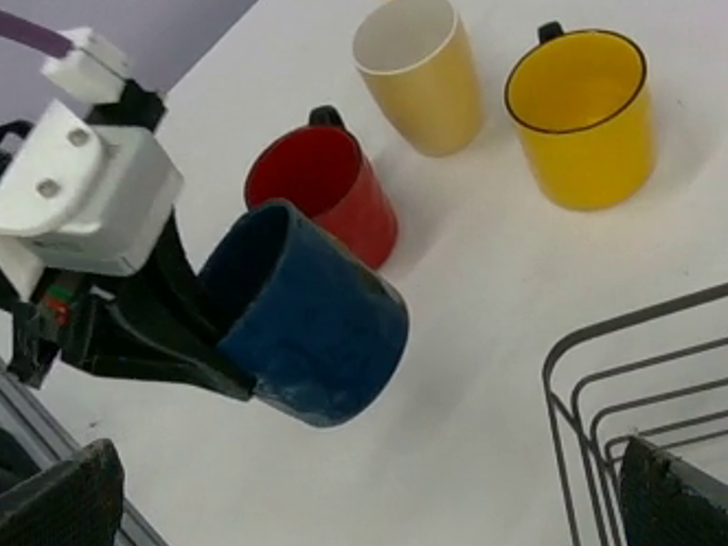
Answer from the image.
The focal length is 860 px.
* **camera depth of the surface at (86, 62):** 0.260 m
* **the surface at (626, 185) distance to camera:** 0.572 m
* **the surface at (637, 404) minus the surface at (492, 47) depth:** -0.221 m
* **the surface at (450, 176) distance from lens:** 0.656 m
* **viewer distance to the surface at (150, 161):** 0.271 m
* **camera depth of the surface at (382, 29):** 0.640 m
